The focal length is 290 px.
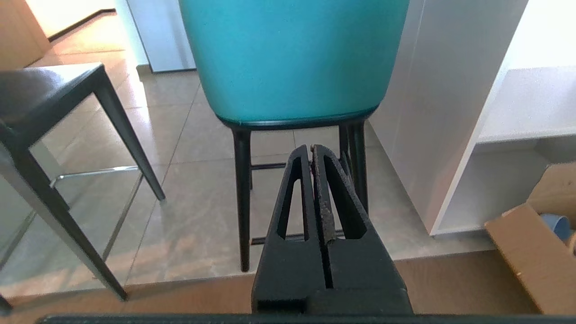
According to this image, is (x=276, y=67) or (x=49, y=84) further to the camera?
(x=49, y=84)

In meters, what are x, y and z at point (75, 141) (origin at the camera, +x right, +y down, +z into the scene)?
(-1.162, -0.121, 1.535)

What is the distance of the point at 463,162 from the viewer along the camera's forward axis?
669mm

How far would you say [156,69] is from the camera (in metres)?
2.149

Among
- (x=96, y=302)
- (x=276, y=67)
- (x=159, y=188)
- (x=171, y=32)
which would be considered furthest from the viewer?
(x=171, y=32)

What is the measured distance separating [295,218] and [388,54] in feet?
2.316

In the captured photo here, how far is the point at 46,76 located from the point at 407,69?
103.0cm

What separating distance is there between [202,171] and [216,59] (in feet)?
2.973

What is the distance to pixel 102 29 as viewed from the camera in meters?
3.004

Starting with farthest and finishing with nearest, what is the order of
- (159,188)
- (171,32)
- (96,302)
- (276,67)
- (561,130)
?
(171,32)
(159,188)
(96,302)
(561,130)
(276,67)

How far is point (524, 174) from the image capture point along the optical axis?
98.8 centimetres

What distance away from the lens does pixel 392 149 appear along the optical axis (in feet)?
3.593

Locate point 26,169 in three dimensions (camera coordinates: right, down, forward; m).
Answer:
(-0.535, 0.010, 0.572)

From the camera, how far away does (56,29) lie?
9.498ft

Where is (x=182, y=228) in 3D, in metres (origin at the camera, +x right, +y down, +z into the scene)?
(-0.401, 0.238, 1.062)

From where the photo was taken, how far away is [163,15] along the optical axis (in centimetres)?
189.8

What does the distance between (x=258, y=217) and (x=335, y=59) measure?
0.742 metres

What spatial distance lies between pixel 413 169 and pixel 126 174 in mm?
1211

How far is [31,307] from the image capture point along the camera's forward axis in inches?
34.01

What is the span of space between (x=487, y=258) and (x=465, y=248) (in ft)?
0.213

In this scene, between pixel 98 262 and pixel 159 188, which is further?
pixel 159 188

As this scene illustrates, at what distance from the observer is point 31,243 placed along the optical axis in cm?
104.1
